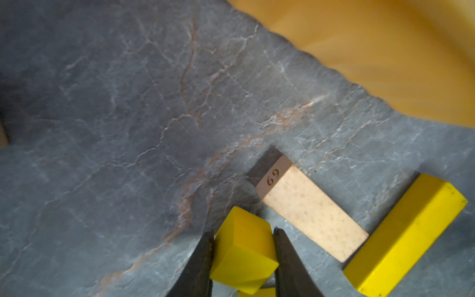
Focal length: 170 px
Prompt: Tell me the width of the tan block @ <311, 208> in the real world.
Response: 2.4 centimeters

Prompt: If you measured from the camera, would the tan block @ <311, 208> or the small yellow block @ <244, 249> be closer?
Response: the small yellow block

